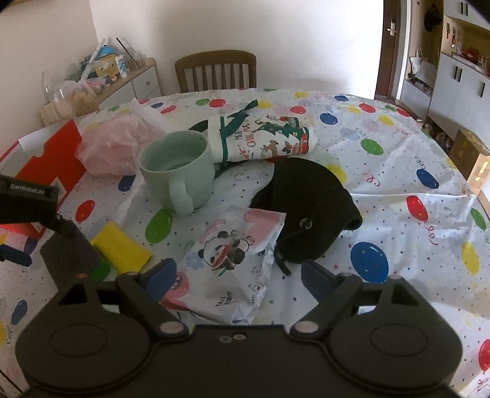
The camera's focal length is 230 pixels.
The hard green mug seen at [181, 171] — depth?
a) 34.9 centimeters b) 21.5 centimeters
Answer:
b
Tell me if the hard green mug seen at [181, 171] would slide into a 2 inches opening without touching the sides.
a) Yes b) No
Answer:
b
